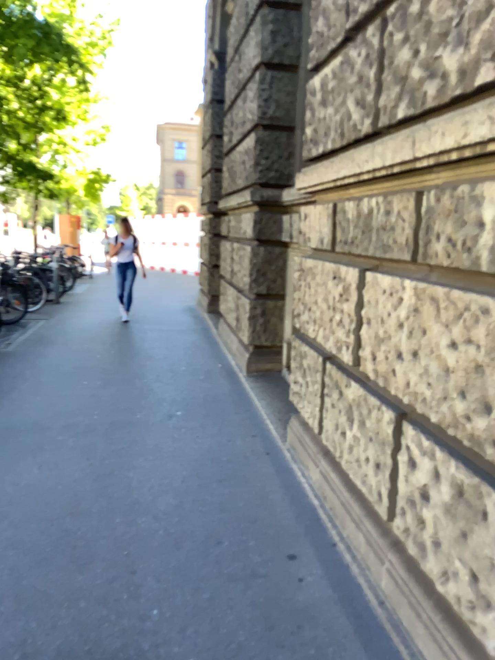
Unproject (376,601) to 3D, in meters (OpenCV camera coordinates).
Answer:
(0.50, 1.06, 2.12)

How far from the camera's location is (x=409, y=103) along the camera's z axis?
1.93 metres

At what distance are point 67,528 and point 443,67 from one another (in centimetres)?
252

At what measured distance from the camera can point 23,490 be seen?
3.06m

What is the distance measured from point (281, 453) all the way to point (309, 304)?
106 centimetres

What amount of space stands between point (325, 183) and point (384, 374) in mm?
1135

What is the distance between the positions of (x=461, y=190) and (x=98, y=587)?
6.62 feet

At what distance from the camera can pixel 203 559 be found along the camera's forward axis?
2428 millimetres

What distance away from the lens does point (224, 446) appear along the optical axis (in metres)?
3.68

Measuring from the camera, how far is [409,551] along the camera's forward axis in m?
1.93

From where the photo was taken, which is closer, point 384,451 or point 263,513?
point 384,451

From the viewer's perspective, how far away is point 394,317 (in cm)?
204

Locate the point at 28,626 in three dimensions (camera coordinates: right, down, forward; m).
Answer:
(-0.82, 1.11, 2.02)

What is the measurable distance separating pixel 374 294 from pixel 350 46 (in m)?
1.20

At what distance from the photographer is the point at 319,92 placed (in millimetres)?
2977

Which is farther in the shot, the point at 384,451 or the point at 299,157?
the point at 299,157

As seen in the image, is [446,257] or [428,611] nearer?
[446,257]

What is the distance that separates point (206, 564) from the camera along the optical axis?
239 cm

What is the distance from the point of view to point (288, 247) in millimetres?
4750

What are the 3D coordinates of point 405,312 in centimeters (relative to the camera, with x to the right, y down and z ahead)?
(56, -6, 195)

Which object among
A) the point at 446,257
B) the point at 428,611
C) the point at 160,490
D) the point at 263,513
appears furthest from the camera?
the point at 160,490

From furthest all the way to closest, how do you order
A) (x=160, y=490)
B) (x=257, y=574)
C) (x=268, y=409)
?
(x=268, y=409) → (x=160, y=490) → (x=257, y=574)

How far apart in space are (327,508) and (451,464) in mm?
1195
